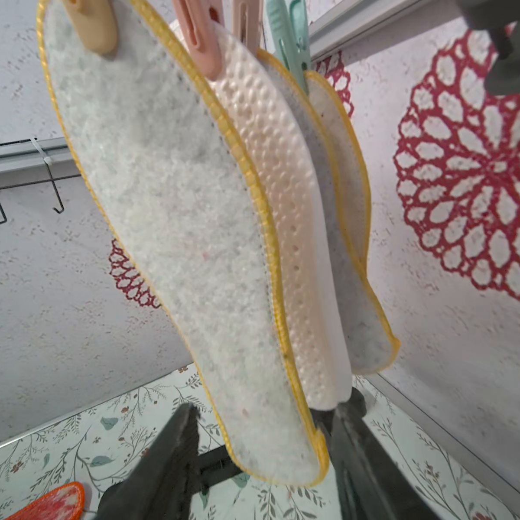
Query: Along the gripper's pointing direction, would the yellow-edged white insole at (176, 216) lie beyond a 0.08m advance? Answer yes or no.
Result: No
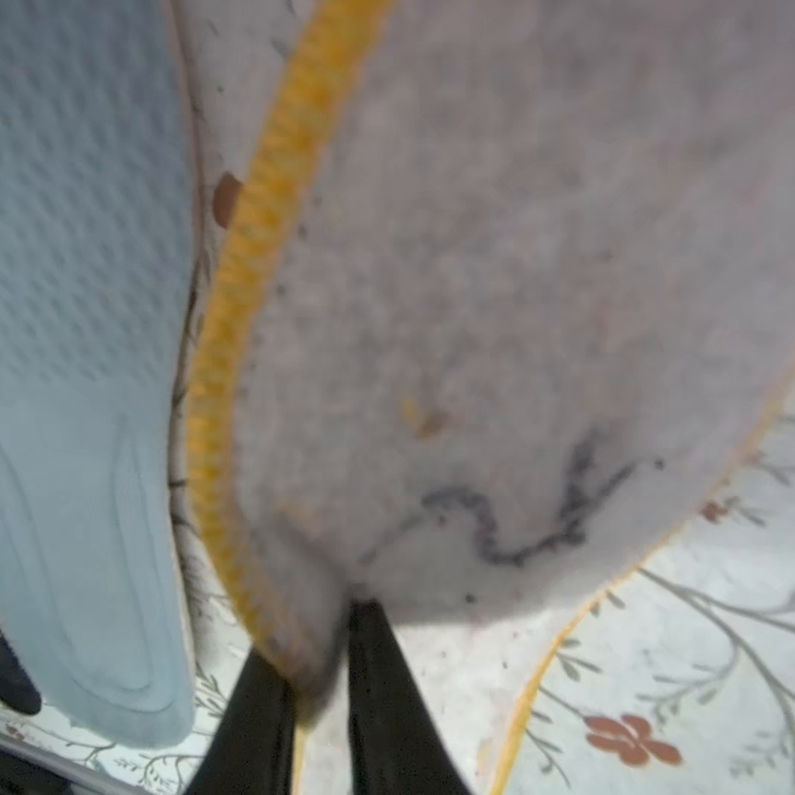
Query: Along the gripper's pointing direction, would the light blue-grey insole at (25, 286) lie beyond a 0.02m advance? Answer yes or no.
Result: Yes
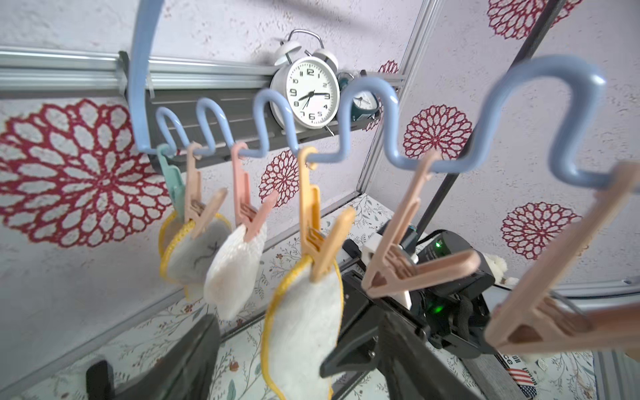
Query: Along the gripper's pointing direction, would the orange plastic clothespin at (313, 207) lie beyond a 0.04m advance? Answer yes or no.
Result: Yes
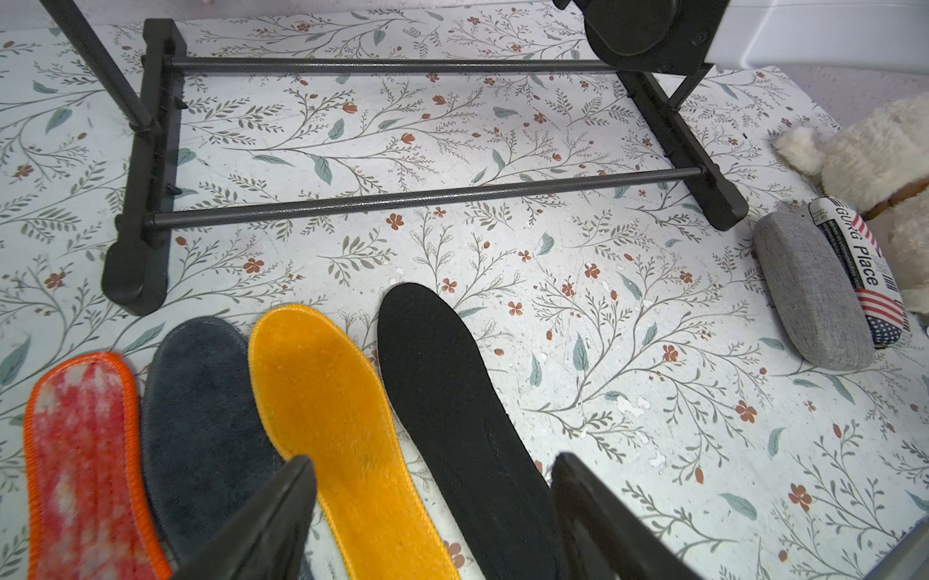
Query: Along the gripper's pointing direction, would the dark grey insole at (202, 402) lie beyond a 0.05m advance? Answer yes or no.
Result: Yes
